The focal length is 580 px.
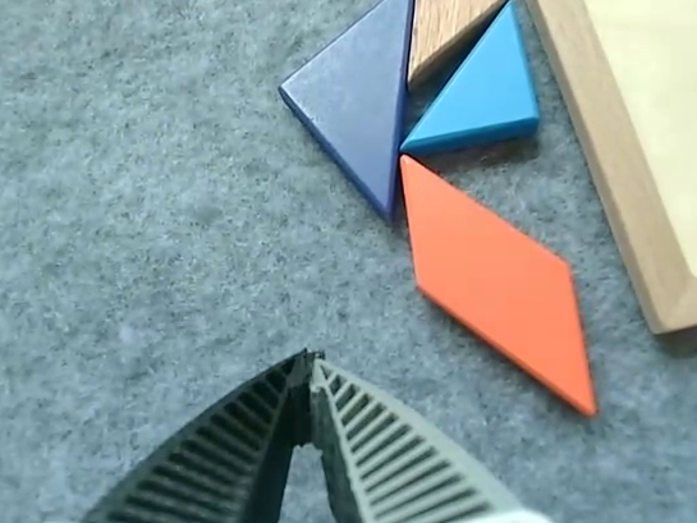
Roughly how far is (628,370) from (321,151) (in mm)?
95

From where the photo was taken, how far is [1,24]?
19.2cm

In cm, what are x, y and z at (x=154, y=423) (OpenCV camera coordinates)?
(-5.3, 4.4, 15.5)

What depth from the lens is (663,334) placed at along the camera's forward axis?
135 mm

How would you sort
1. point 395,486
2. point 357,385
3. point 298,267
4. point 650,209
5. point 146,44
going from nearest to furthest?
point 395,486, point 357,385, point 650,209, point 298,267, point 146,44

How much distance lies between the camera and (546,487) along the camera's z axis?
0.13 m

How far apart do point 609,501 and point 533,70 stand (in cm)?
10.6

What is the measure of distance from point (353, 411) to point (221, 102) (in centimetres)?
10.4

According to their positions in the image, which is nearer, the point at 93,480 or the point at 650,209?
the point at 650,209

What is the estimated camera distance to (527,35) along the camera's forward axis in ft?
0.51

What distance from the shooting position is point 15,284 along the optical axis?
6.78 inches

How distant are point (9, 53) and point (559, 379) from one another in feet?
0.64

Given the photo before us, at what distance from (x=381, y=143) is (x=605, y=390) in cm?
8.0

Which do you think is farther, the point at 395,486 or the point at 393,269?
the point at 393,269

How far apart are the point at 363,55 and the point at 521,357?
0.09m

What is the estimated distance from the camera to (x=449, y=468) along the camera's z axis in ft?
0.30

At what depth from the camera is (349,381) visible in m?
0.12

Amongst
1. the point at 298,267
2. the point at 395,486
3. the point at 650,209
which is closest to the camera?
the point at 395,486

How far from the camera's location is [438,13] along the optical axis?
15.1 centimetres

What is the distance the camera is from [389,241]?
5.98 inches

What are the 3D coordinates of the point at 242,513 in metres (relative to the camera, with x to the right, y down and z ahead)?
(-0.015, 0.036, 0.082)

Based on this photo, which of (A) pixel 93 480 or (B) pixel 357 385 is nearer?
(B) pixel 357 385

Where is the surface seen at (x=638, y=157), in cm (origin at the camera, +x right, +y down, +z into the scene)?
(6.8, -2.4, 13.7)
